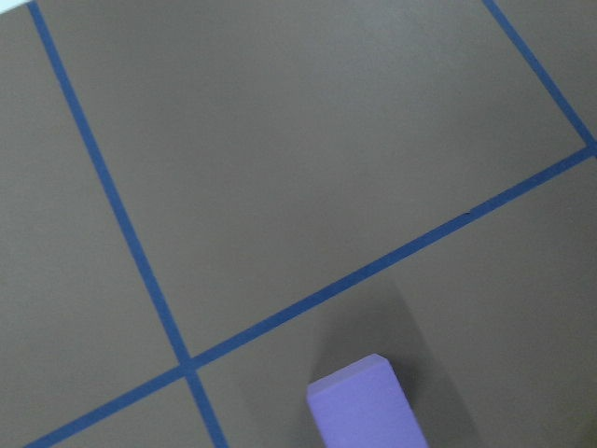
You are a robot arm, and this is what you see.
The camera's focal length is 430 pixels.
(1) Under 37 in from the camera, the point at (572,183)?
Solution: Yes
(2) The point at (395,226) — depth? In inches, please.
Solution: 15.4 in.
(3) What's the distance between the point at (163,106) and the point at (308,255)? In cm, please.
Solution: approx 20.3 cm
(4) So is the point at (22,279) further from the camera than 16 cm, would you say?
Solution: Yes
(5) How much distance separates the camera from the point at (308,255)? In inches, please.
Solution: I'd say 15.2 in.
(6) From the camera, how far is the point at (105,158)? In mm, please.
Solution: About 412 mm from the camera.
